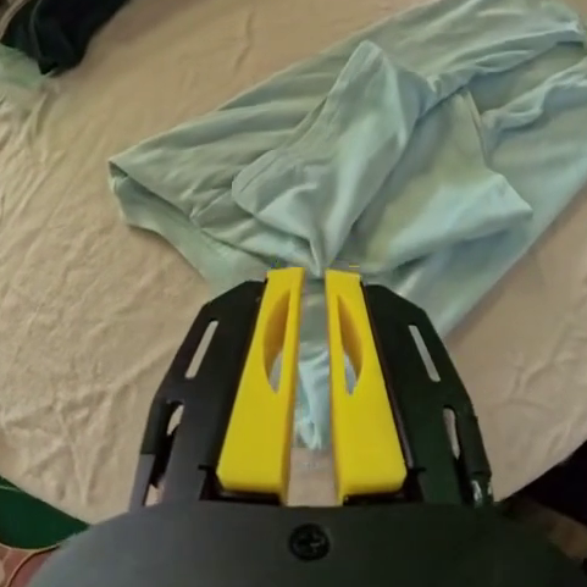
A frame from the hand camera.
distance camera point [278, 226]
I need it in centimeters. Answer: ~21.6cm
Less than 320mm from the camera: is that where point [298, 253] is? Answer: yes
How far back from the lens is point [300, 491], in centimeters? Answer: ~19.8cm
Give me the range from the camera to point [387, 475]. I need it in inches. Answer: ~2.5in
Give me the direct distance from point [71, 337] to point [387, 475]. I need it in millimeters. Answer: ~240mm
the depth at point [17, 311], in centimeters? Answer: ~22.5cm
